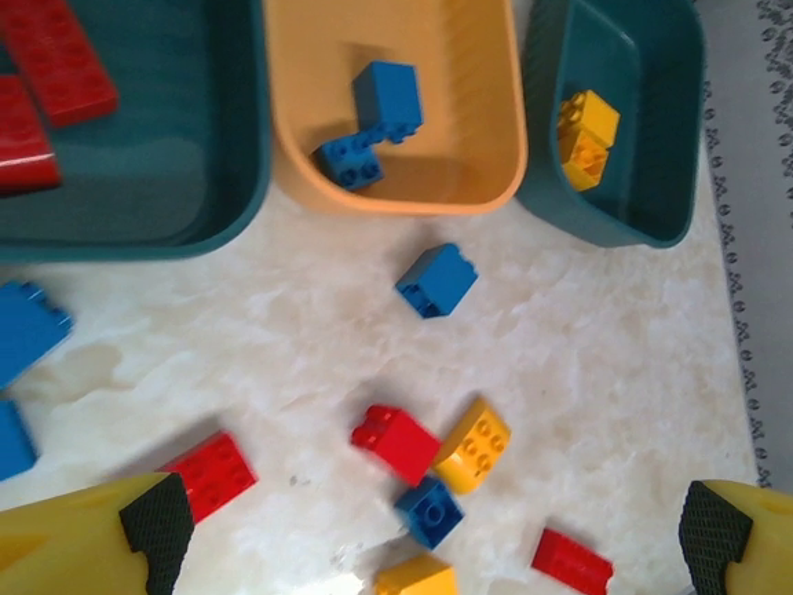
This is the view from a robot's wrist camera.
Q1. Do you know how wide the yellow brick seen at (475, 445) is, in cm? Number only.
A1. 3.5

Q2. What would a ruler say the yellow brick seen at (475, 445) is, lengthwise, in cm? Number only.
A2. 5.7

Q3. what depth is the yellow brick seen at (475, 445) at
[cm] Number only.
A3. 36.0

